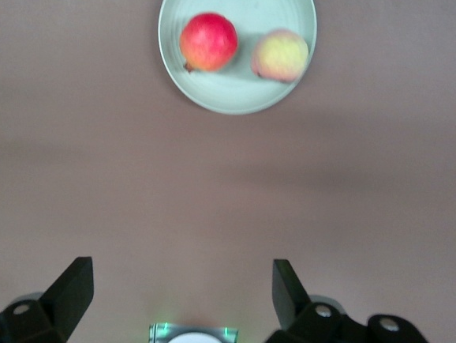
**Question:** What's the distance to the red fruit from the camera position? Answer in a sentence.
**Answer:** From the lens, the red fruit is about 39.0 centimeters away.

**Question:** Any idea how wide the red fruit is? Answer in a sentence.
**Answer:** The physical width of the red fruit comes out to 7.6 centimeters.

